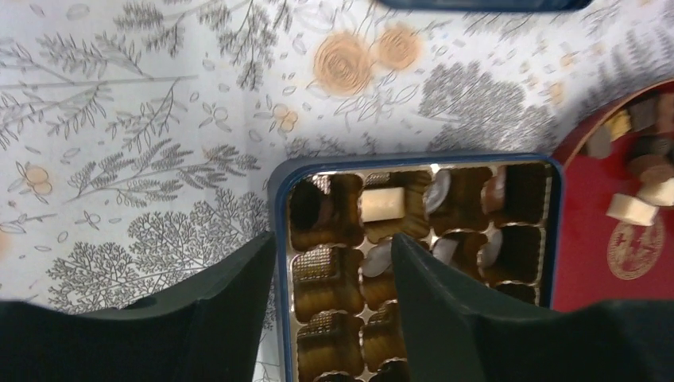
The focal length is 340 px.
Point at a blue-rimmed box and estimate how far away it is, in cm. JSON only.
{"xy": [532, 170], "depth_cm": 22.8}
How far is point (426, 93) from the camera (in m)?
0.24
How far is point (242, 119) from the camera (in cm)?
21.3
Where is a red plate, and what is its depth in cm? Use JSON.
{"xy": [616, 255], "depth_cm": 31.9}
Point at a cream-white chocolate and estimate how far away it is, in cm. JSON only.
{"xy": [630, 210], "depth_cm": 29.3}
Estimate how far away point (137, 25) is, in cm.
19.0
